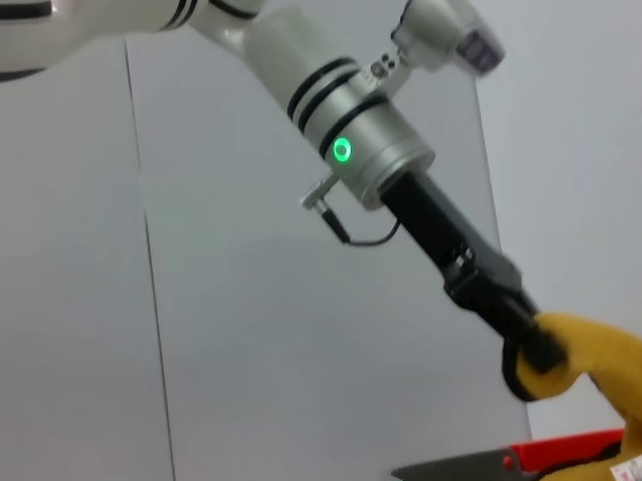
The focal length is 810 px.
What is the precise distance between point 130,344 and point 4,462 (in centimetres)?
15.0

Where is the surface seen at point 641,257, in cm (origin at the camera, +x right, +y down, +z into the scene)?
(28.2, 1.5, 71.9)

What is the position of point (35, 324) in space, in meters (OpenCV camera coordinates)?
(-0.267, 0.079, 0.765)

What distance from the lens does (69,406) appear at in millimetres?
761

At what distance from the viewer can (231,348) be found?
0.820 m

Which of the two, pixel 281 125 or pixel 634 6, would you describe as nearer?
pixel 634 6

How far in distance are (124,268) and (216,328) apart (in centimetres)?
10.9

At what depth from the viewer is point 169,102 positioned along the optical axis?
842 millimetres

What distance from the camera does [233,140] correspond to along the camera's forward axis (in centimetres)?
85.6

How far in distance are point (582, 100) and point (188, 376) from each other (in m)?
0.465

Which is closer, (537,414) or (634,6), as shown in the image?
(634,6)

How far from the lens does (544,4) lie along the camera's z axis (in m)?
0.833

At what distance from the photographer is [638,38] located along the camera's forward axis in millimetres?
710

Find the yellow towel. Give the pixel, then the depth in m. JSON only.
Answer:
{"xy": [638, 392], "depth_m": 0.514}

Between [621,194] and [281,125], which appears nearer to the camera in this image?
[621,194]

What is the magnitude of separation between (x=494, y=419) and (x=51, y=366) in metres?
0.470

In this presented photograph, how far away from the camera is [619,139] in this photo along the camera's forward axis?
0.735 metres

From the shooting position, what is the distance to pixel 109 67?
2.717ft
